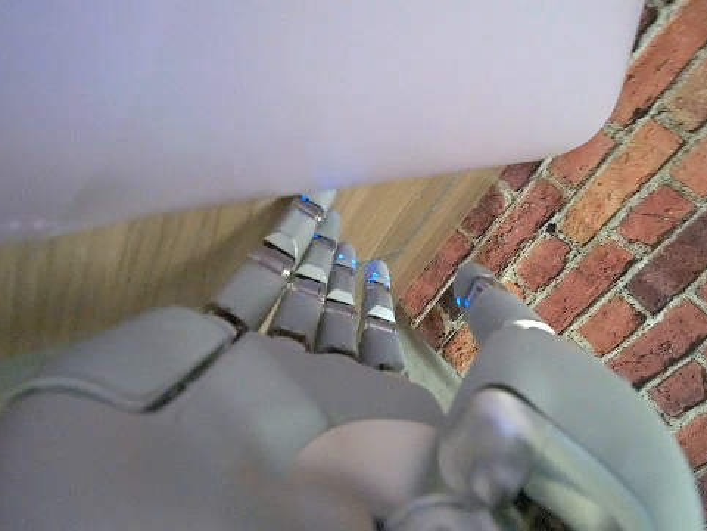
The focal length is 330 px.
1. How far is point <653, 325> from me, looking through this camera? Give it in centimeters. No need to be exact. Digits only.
47
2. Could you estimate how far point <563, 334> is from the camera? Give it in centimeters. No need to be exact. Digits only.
54
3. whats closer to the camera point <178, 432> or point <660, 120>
point <178, 432>
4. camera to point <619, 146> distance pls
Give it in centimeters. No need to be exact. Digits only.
49
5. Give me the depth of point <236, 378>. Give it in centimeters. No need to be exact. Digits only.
6
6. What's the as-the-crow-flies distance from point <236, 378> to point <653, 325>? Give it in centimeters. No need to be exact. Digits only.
64
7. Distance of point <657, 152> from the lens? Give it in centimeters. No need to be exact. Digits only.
46
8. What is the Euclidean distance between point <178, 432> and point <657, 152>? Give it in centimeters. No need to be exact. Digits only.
66
